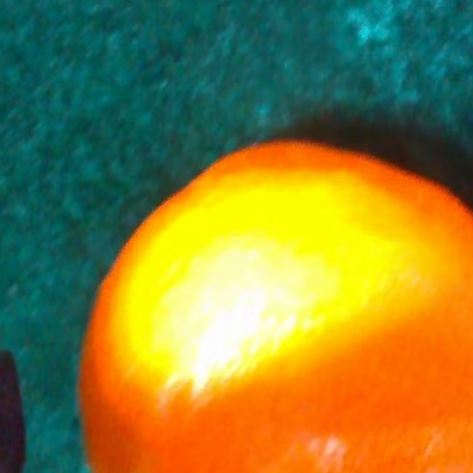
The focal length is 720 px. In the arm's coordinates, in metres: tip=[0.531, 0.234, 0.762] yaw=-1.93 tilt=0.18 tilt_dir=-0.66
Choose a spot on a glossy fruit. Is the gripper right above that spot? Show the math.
Glossy fruit: pixel (309, 324)
Going straight down, the gripper lands at: (311, 397)
Offset right in the picture ≈ -0.002 m
Offset up in the picture ≈ 0.020 m
Picture right, in the arm's axes = (cos(yaw), sin(yaw)) = (cos(-1.93), sin(-1.93)) = (-0.352, -0.936)
Picture up, in the arm's axes = (-sin(yaw), cos(yaw)) = (0.936, -0.352)
Move = offset right * picture right + offset up * picture up = -0.002 * (-0.352, -0.936) + 0.020 * (0.936, -0.352) = (0.019, -0.005) m
Target = tip + move = (0.531, 0.234) + (0.019, -0.005) = (0.550, 0.229) m
Distance to move = sqrt(0.019^2 + (-0.005)^2) = 0.01965 m
Lined up (within 0.02 m)? 0.01965 < 0.02, so yes
